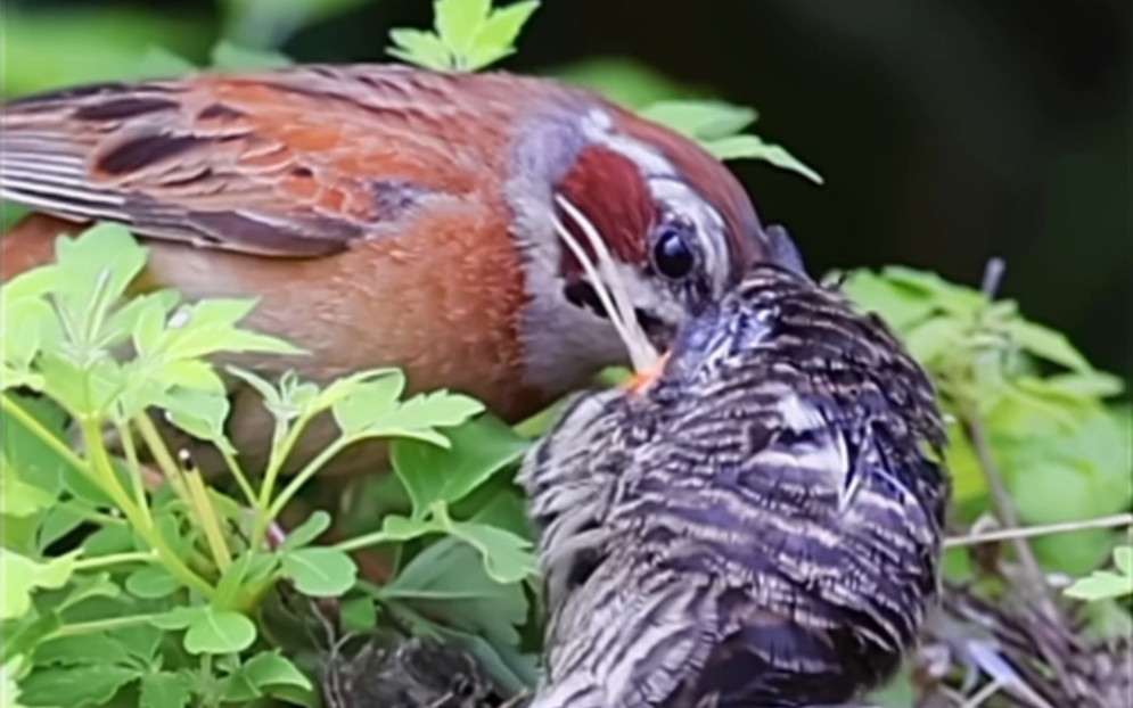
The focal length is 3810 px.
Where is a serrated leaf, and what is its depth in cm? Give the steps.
Location: (216, 331)
Opposite edges: (165, 329), (305, 352)
Span in the image = sqrt((305 - 165)**2 + (352 - 329)**2) = 142 px
True span ~ 1.4 cm
Depth = focal length * true span / span in the image = 3810 * 1.4 / 142 = 37.6 cm
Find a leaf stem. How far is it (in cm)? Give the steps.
Location: (132, 511)
Opposite edges: (80, 420), (210, 598)
Span in the image = sqrt((210 - 80)**2 + (598 - 420)**2) = 220 px
True span ~ 2.2 cm
Depth = focal length * true span / span in the image = 3810 * 2.2 / 220 = 38.1 cm
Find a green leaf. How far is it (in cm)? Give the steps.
Location: (403, 416)
Opposite edges: (331, 410), (482, 410)
Span in the image = 482 - 331 = 151 px
True span ~ 1.5 cm
Depth = focal length * true span / span in the image = 3810 * 1.5 / 151 = 37.8 cm
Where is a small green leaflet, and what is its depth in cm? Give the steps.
Location: (724, 132)
Opposite edges: (651, 105), (820, 175)
Span in the image = sqrt((820 - 651)**2 + (175 - 105)**2) = 183 px
True span ~ 2.4 cm
Depth = focal length * true span / span in the image = 3810 * 2.4 / 183 = 50.0 cm
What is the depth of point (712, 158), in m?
0.481
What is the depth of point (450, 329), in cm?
49.3
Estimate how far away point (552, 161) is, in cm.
50.4
